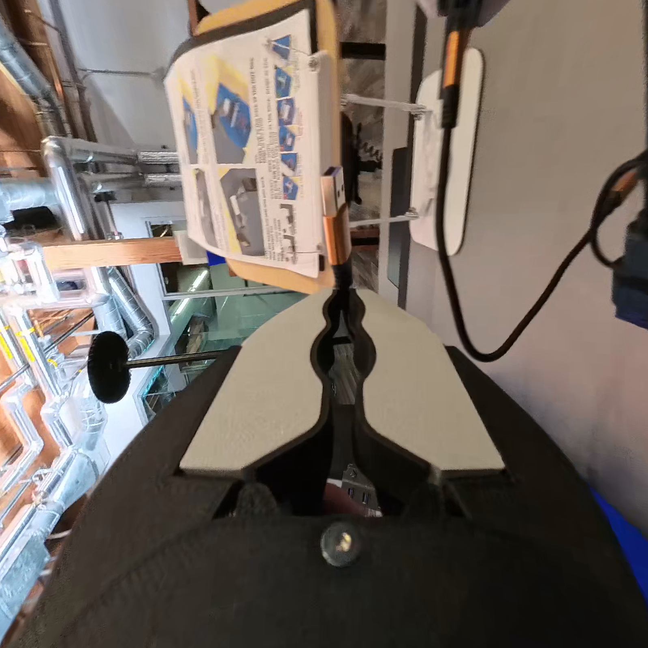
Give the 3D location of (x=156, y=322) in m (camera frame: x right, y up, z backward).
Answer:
(-2.160, 0.022, -4.402)

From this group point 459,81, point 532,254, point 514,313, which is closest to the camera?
point 459,81

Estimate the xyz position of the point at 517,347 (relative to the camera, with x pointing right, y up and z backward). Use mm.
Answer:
(199, -24, -321)

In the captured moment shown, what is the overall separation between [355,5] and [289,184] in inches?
151.50

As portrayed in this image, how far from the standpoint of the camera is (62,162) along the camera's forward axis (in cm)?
263.4

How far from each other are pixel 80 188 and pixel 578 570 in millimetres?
3650

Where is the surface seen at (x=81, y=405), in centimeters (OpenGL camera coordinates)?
(-209.7, -70.1, -300.6)

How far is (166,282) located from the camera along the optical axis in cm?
478.7

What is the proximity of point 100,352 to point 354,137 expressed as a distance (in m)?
1.760

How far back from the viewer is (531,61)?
266 millimetres

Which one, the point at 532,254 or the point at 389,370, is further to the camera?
the point at 532,254

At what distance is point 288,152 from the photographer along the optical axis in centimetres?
40.8

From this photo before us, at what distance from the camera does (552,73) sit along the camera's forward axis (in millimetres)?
246

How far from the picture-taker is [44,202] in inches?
106.21

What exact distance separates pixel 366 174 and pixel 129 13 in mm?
3095

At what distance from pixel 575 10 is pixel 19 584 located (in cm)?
367.2

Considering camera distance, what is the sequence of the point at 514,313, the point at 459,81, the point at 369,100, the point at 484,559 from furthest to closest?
1. the point at 369,100
2. the point at 514,313
3. the point at 459,81
4. the point at 484,559

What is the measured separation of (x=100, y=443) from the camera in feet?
10.948

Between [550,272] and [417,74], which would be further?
[417,74]

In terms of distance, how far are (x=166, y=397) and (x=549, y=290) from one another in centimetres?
527.9

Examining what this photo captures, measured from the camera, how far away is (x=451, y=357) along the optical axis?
0.089 metres

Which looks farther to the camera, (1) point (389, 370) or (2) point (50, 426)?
(2) point (50, 426)

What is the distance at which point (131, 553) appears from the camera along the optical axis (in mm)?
54
